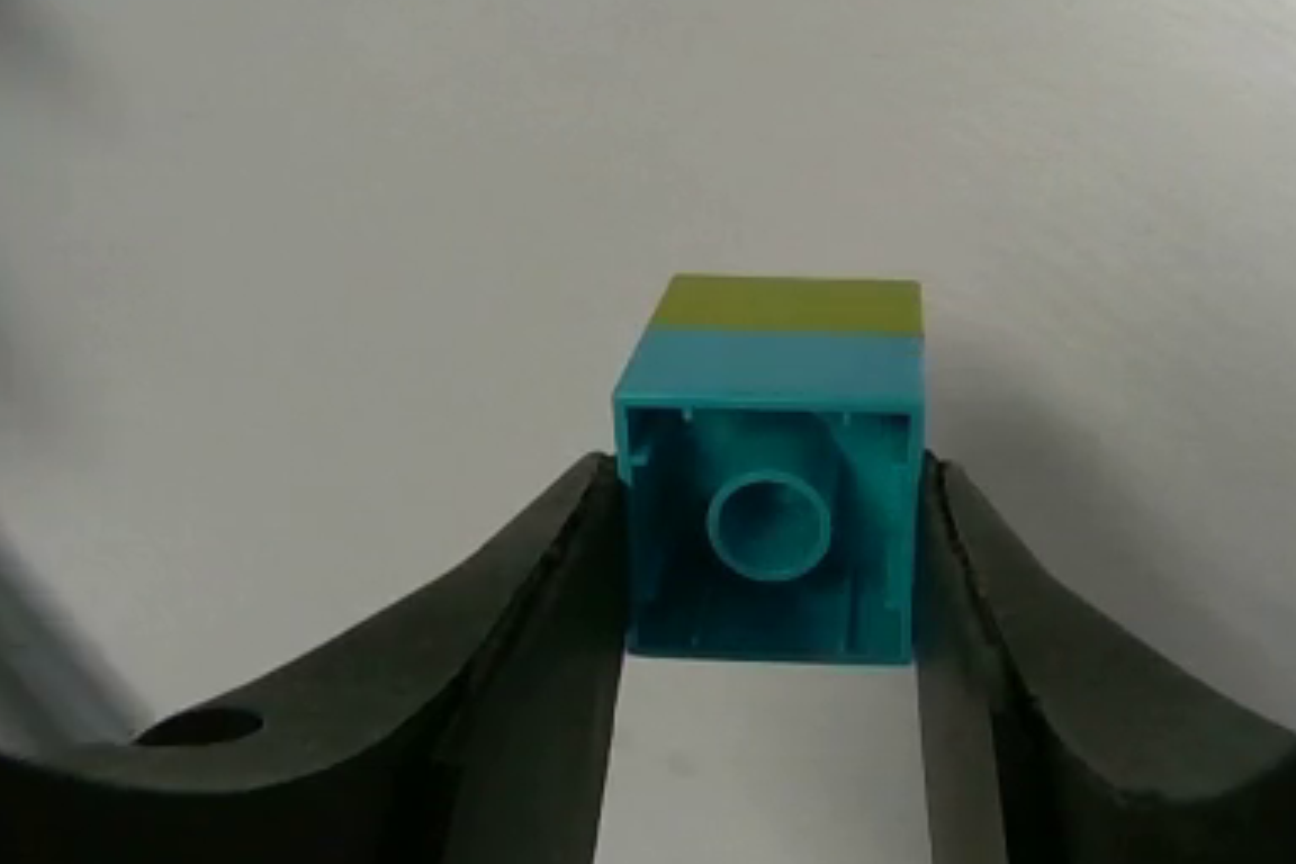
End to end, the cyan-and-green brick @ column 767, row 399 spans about 0.045 metres.
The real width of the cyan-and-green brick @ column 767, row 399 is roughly 0.030 metres.
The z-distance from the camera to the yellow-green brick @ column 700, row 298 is 0.156 metres.
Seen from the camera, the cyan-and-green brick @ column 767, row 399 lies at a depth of 0.131 metres.
